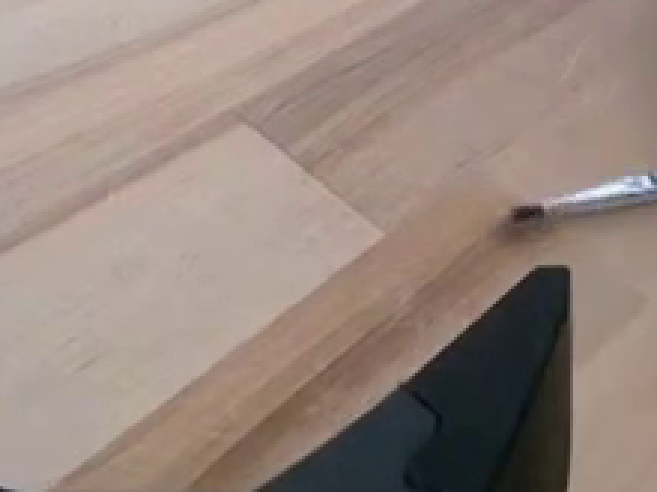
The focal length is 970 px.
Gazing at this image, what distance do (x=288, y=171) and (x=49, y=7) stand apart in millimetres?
73

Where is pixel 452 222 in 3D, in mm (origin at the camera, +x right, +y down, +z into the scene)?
(25, -5, 200)

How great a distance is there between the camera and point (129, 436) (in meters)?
0.17

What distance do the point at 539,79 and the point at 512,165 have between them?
0.03 meters

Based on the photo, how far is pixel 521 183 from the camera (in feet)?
0.68

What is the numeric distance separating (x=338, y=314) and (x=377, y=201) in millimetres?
28

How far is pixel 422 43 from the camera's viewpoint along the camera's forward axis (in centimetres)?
23.5

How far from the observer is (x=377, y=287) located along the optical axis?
0.19 metres

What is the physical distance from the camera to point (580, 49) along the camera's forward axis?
0.771 feet

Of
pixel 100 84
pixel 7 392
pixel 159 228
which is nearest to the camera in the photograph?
pixel 7 392

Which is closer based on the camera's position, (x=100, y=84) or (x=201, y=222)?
(x=201, y=222)

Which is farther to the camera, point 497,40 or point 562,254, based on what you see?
point 497,40

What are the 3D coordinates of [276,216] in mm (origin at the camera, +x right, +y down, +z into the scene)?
(-9, -6, 201)

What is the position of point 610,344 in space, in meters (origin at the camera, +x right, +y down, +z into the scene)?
(0.053, 0.019, 0.181)

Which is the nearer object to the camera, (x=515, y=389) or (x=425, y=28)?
(x=515, y=389)

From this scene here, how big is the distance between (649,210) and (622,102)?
0.03 m

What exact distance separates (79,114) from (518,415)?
16.4 centimetres

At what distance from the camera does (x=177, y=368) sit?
0.589 ft

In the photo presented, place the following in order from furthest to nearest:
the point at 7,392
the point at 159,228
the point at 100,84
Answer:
the point at 100,84 → the point at 159,228 → the point at 7,392

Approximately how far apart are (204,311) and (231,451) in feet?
0.09

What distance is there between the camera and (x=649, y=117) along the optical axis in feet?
0.72

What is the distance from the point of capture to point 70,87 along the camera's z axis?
0.728 feet

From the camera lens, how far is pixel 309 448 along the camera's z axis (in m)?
0.17
